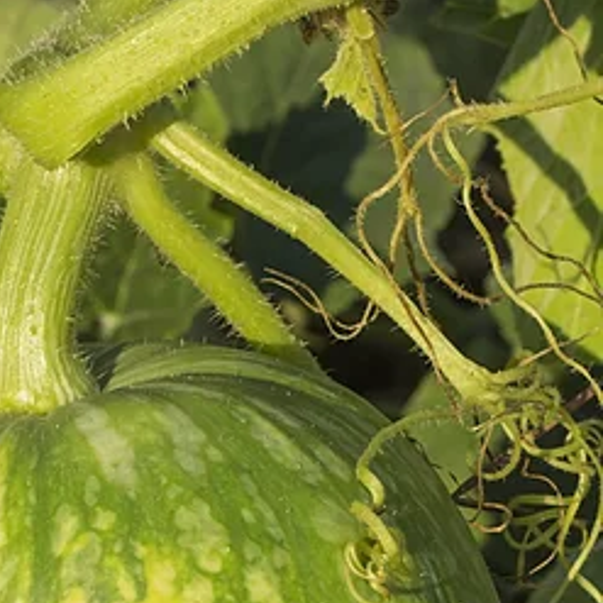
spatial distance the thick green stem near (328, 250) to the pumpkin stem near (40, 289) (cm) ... 6.8
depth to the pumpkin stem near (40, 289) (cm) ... 65.1
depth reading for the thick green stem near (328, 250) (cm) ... 66.2
